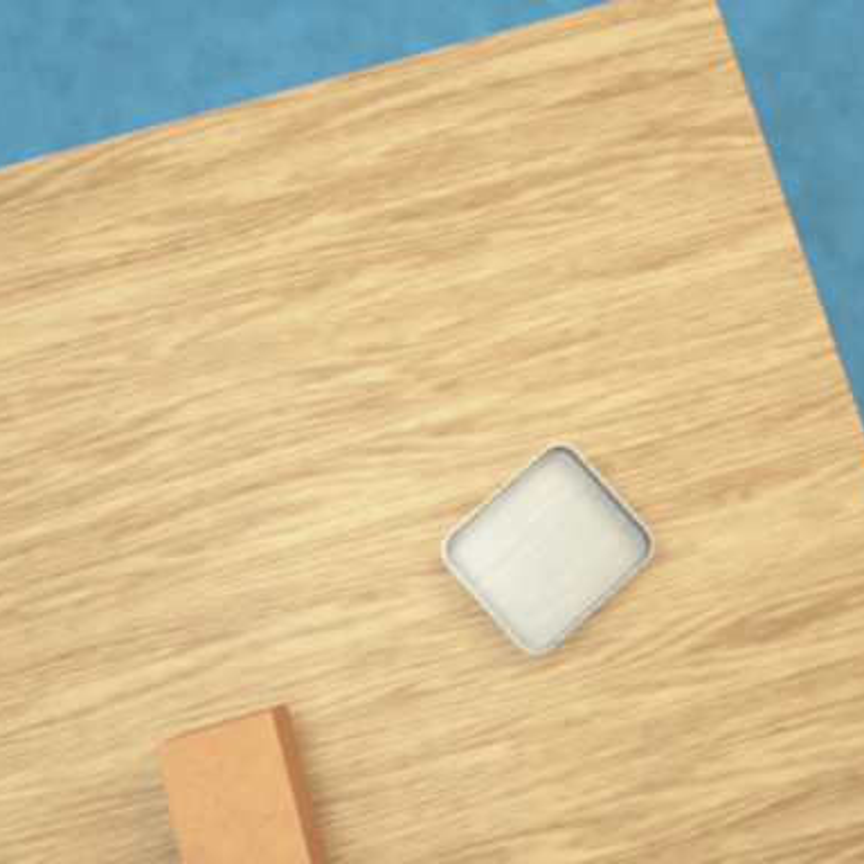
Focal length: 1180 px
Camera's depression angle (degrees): 81°
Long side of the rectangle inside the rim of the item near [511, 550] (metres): 0.134 m
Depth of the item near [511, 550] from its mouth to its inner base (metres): 0.028 m
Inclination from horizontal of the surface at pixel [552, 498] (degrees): 0°
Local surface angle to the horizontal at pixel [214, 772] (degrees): 0°
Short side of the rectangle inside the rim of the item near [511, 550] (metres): 0.116 m
